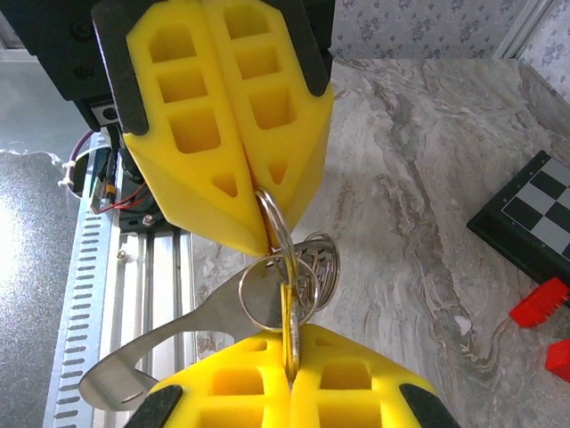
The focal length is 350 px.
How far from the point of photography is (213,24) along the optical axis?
85 millimetres

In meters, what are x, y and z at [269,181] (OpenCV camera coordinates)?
(-0.004, -0.007, 0.079)

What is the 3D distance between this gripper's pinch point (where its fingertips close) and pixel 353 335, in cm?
29.8

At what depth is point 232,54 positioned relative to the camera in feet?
0.275

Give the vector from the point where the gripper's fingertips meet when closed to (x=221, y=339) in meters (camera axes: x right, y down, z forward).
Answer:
(-0.066, 0.090, 0.257)

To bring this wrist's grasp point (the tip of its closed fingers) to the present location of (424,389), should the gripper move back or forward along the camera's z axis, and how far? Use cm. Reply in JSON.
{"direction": "back", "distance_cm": 3.1}

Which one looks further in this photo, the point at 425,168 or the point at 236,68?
the point at 425,168

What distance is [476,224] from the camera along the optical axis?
0.460 m

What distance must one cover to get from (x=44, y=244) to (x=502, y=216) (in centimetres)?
54.8

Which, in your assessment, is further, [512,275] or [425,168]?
[425,168]

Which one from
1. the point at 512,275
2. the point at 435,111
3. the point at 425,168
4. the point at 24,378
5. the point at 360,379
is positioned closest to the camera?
the point at 360,379

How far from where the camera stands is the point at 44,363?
322 millimetres

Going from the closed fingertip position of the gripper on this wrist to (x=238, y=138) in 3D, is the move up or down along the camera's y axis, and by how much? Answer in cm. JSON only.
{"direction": "up", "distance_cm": 5.3}

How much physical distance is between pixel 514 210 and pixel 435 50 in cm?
48.9

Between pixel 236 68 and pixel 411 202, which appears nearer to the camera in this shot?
pixel 236 68

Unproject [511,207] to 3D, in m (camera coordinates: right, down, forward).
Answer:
(0.289, -0.009, 0.442)

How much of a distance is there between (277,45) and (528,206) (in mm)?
480

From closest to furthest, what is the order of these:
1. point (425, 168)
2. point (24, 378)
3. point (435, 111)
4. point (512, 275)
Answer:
1. point (24, 378)
2. point (512, 275)
3. point (425, 168)
4. point (435, 111)

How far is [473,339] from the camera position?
0.379 meters

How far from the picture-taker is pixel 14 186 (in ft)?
1.400

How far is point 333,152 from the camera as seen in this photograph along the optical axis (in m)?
0.523

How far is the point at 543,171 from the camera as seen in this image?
488 millimetres

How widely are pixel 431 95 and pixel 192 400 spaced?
2.262 feet

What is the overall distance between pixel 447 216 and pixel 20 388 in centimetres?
51.3

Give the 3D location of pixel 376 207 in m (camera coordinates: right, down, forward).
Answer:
(0.122, -0.010, 0.471)

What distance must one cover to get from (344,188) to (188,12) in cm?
41.3

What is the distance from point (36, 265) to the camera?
375 mm
